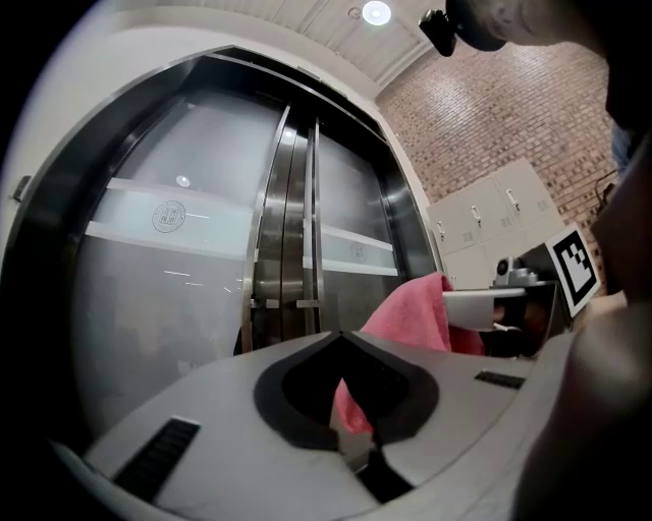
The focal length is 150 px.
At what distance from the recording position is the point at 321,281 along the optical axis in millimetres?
555

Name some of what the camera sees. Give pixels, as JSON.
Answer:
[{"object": "brick wall", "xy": [509, 123]}, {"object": "cloth", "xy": [413, 316]}]

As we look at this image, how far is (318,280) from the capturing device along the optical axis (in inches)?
21.66

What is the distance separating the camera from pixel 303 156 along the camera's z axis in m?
0.815

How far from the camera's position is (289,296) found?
21.50 inches

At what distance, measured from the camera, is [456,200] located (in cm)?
92.1

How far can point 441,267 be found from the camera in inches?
38.55

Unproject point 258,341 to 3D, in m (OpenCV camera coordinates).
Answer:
(-0.208, 0.233, 0.372)

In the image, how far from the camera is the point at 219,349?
36.5 centimetres

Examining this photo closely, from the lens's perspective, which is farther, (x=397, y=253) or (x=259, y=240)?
(x=397, y=253)

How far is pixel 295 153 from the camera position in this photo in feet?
2.587

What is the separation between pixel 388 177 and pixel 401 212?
1.265 feet

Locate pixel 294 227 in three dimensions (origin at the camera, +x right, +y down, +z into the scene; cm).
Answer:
(-16.4, -13.4, 64.9)

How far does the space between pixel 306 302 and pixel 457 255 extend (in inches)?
41.59

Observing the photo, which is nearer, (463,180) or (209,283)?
(209,283)

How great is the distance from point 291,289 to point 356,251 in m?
0.447

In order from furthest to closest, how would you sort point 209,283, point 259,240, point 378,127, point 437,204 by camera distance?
point 378,127, point 437,204, point 259,240, point 209,283

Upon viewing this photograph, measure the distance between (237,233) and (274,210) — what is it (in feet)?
0.618
